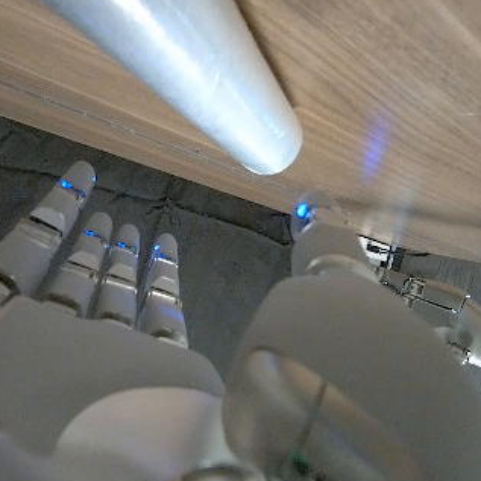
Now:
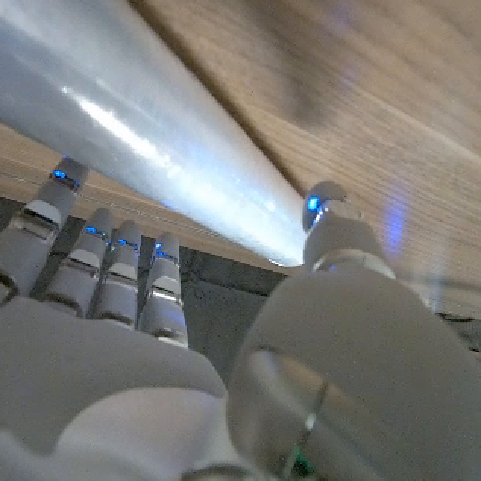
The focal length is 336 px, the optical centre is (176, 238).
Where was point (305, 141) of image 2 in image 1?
[295, 16]
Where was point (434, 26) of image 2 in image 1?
out of view
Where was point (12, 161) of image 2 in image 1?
out of view
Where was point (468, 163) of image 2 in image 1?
[463, 49]
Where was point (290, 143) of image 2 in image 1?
[279, 18]
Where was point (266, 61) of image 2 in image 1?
out of view
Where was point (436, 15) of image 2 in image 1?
out of view
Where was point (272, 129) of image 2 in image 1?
out of view
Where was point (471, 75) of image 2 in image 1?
out of view
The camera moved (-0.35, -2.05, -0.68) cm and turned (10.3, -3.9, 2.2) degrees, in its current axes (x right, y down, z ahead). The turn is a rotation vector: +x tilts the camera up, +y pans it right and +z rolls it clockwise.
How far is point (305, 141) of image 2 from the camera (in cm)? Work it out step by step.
Same point in image 1: (295, 16)
Lens distortion: small, but non-square pixels can throw off triangulation
Estimated depth ≈ 16.0 cm
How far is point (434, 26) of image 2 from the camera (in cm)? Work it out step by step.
Same point in image 1: out of view, so can't triangulate
Estimated depth ≈ 8.6 cm
